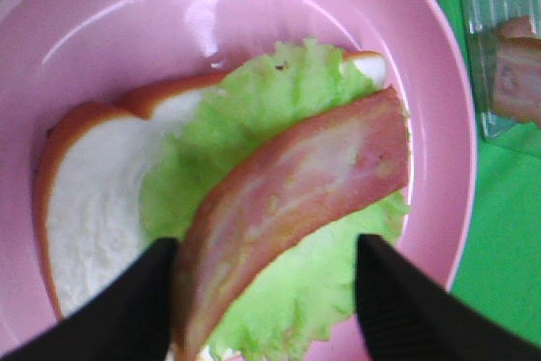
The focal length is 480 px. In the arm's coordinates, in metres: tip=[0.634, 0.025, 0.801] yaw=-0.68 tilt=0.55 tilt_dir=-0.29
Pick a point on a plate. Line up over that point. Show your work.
Plate: at (132, 7)
Spot straight below the gripper: (201, 224)
Gap right in the image ≈ -0.014 m
Gap up in the image ≈ 0.067 m
Image right, in the arm's axes = (cos(yaw), sin(yaw)) = (cos(-0.68), sin(-0.68)) = (0.778, -0.629)
Image up, in the arm's axes = (-sin(yaw), cos(yaw)) = (0.629, 0.778)
Move = gap right × image right + gap up × image up = -0.014 × (0.778, -0.629) + 0.067 × (0.629, 0.778) = (0.031, 0.061) m
Target = tip + move = (0.634, 0.025) + (0.031, 0.061) = (0.665, 0.086) m
Length of the move = √(0.031² + 0.061²) = 0.068 m
Lined up already (within 0.02 m)? 0.068 ≥ 0.02, so no
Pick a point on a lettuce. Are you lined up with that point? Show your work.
Lettuce: at (301, 295)
Spot straight below the gripper: (201, 224)
Gap right in the image ≈ 0.043 m
Gap up in the image ≈ -0.036 m
Image right, in the arm's axes = (cos(yaw), sin(yaw)) = (cos(-0.68), sin(-0.68)) = (0.778, -0.629)
Image up, in the arm's axes = (-sin(yaw), cos(yaw)) = (0.629, 0.778)
Move = gap right × image right + gap up × image up = 0.043 × (0.778, -0.629) + (-0.036) × (0.629, 0.778) = (0.011, -0.055) m
Target = tip + move = (0.634, 0.025) + (0.011, -0.055) = (0.645, -0.030) m
Length of the move = √(0.011² + (-0.055)²) = 0.056 m
Lined up (within 0.02 m)? 0.056 ≥ 0.02, so no
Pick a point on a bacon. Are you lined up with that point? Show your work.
Bacon: at (338, 162)
Spot straight below the gripper: (201, 224)
Gap right in the image ≈ 0.054 m
Gap up in the image ≈ 0.016 m
Image right, in the arm's axes = (cos(yaw), sin(yaw)) = (cos(-0.68), sin(-0.68)) = (0.778, -0.629)
Image up, in the arm's axes = (-sin(yaw), cos(yaw)) = (0.629, 0.778)
Move = gap right × image right + gap up × image up = 0.054 × (0.778, -0.629) + 0.016 × (0.629, 0.778) = (0.052, -0.022) m
Target = tip + move = (0.634, 0.025) + (0.052, -0.022) = (0.686, 0.003) m
Length of the move = √(0.052² + (-0.022)²) = 0.056 m
Lined up (within 0.02 m)? 0.056 ≥ 0.02, so no
